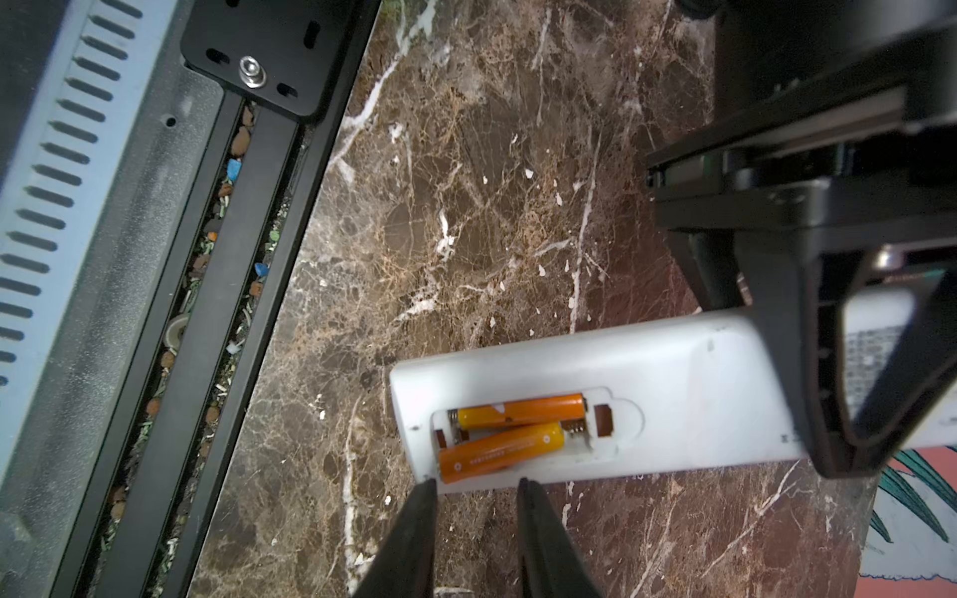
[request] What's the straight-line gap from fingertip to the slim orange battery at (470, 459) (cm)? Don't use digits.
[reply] Two centimetres.
